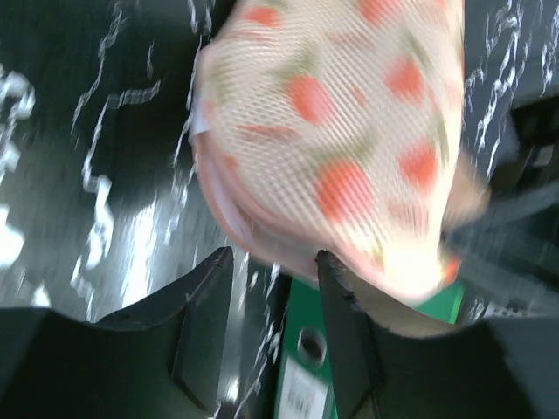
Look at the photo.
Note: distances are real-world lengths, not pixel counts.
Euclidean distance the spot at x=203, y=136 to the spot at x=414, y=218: 0.092 m.
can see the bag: True.
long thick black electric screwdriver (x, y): Not visible.
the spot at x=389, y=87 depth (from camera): 0.140 m.
